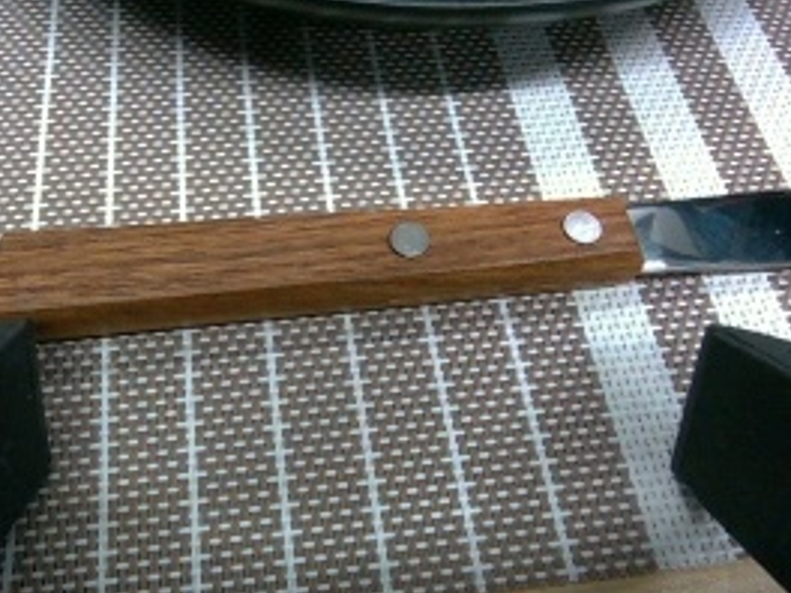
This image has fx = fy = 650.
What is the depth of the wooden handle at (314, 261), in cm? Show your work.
Actual size ~ 1.5 cm
Opposite edges: (312, 217), (318, 313)
Size in the image = sqrt((318 - 312)**2 + (313 - 217)**2) = 96 px
Depth = focal length * actual size / size in the image = 650 * 1.5 / 96 = 10.2 cm
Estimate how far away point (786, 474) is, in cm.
6.9
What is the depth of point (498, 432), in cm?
9.8
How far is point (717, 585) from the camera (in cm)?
8.9
